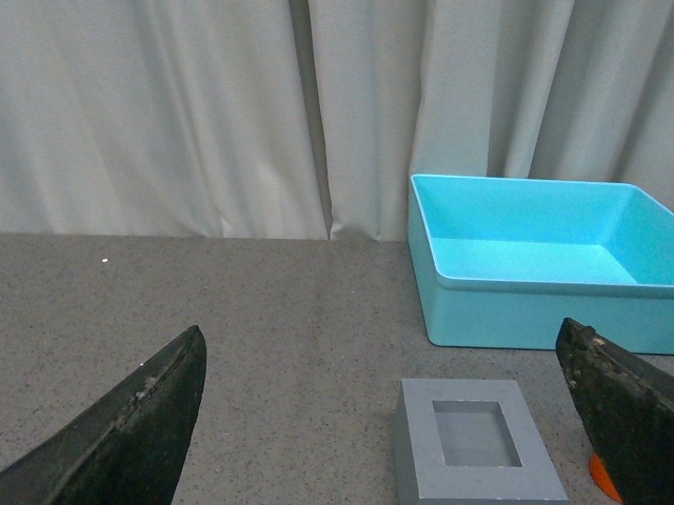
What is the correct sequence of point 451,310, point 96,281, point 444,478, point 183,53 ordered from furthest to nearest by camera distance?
1. point 96,281
2. point 183,53
3. point 451,310
4. point 444,478

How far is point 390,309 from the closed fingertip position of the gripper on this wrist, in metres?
0.413

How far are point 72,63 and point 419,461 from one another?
56.7 centimetres

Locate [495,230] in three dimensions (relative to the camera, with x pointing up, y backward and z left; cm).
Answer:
(4.3, -63.6, -24.0)

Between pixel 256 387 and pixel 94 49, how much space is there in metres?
0.433

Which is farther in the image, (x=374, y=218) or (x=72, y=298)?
(x=374, y=218)

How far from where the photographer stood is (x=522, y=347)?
45.5 cm

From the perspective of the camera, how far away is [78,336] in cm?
45.7

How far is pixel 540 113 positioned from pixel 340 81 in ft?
0.859

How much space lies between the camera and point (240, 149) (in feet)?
1.854

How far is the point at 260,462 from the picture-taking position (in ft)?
1.128

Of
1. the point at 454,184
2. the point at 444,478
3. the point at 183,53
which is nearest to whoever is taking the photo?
the point at 444,478

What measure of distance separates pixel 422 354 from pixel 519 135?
12.93 inches

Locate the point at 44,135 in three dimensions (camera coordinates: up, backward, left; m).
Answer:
(0.163, -0.546, 0.383)

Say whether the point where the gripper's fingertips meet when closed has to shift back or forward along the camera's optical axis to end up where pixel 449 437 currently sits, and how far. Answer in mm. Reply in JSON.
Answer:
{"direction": "forward", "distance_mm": 193}

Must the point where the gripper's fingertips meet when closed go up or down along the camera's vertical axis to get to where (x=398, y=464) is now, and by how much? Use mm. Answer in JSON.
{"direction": "down", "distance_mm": 139}

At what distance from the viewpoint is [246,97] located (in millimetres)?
527

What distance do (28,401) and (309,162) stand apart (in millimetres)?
402

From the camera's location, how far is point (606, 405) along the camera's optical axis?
83 millimetres

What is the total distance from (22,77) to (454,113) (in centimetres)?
53.3

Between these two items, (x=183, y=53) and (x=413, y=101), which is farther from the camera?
(x=413, y=101)

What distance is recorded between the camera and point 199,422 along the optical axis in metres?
0.372

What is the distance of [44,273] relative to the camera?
1.799 feet

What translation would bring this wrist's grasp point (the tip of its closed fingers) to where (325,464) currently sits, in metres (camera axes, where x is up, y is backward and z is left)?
(-0.151, -0.242, 0.019)

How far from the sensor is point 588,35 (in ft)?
1.673

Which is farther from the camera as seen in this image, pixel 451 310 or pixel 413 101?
pixel 413 101

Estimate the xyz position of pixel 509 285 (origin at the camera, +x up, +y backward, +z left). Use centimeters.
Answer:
(-2.5, -39.4, -16.2)
